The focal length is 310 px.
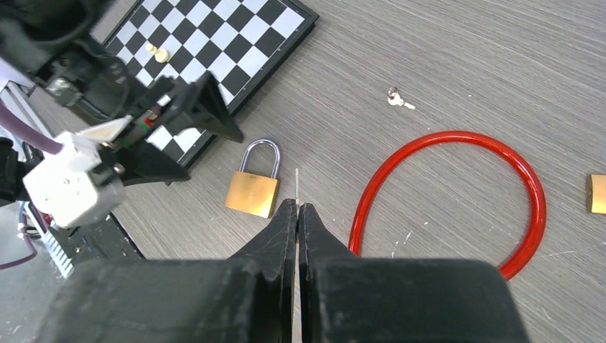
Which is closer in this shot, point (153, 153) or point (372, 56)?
point (153, 153)

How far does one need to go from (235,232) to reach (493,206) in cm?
30.7

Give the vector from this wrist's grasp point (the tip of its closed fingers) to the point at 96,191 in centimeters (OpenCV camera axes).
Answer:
(-12.6, -0.5, 4.0)

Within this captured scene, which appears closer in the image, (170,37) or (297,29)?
(297,29)

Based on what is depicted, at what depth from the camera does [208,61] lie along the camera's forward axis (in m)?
0.457

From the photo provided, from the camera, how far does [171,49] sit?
48.6 cm

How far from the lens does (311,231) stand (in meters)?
0.102

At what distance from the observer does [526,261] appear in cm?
29.5

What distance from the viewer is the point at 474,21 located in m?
0.363

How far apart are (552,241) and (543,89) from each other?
0.521 ft

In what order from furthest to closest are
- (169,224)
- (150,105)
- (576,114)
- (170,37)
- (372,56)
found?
(170,37) > (169,224) > (372,56) > (576,114) > (150,105)

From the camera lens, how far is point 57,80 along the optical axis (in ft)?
0.740

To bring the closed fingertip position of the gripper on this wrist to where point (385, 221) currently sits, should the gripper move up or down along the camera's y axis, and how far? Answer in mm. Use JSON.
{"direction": "down", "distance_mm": 39}

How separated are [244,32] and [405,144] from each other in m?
0.280

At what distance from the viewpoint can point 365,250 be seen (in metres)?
0.353

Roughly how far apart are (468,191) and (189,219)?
36.1cm

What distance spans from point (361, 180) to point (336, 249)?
289mm

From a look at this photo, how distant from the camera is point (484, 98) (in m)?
0.343

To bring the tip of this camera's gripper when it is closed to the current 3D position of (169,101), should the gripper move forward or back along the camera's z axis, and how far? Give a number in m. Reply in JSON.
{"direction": "forward", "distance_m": 0.116}

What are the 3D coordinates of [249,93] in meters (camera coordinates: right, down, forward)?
(-0.076, -0.108, 0.423)

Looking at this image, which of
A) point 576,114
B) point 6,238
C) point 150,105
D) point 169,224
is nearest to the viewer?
point 150,105

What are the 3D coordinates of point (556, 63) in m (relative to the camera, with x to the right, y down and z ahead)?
(0.269, -0.116, 0.326)

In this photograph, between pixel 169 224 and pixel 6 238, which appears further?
pixel 6 238

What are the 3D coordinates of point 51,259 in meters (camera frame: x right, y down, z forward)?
(-0.423, 0.146, 0.510)

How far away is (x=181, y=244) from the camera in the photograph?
437 millimetres

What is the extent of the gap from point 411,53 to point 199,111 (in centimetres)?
27.1

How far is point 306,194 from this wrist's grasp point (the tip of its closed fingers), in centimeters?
24.0
